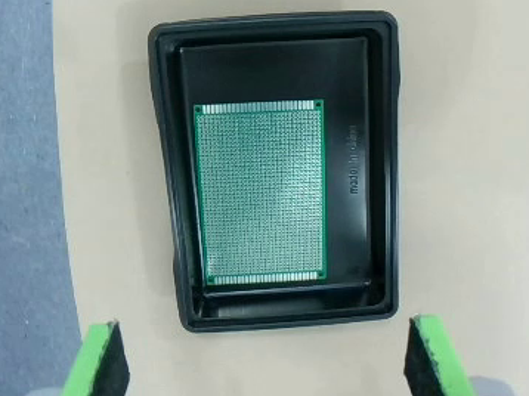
To pick up the pale green perforated board, how wide is it across? No need to be exact. 8 cm
Tell me the actual length of the pale green perforated board. No need to be exact. 12 cm
How far back from the lens is the pale green perforated board? No need to be exact. 32 cm
